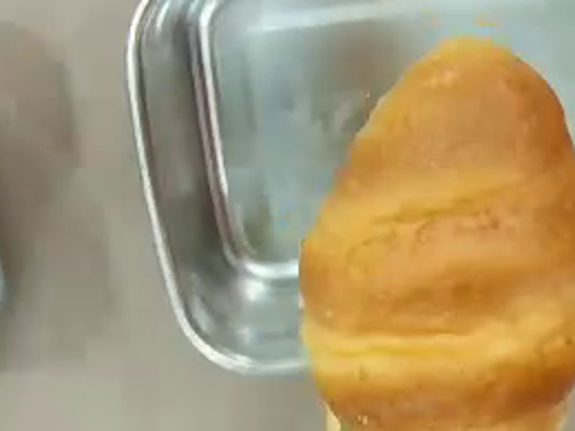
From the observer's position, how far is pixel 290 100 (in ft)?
0.908

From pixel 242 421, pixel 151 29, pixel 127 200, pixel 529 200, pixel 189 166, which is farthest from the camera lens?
pixel 242 421

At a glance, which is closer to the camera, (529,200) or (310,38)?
(529,200)

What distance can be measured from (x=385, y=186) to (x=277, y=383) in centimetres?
21.7

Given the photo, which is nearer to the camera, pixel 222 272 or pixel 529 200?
pixel 529 200

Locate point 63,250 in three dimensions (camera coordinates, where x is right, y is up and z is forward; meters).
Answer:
(-0.087, -0.013, 0.301)

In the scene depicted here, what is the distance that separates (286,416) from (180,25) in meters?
0.160

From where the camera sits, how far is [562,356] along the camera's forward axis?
109 millimetres

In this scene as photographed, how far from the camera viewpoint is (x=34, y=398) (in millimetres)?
323

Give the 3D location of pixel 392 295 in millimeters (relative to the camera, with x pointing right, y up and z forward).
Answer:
(14, -11, 108)

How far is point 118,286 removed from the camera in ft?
0.999

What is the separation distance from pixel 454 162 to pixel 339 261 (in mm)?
21

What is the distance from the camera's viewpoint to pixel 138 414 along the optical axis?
1.060 feet

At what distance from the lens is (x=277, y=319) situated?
26.9 centimetres

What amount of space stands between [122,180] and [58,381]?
9.2cm

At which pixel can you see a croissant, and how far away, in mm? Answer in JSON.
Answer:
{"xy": [454, 303], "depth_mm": 106}

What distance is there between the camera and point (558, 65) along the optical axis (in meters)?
0.267

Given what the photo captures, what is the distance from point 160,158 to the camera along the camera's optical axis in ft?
0.767
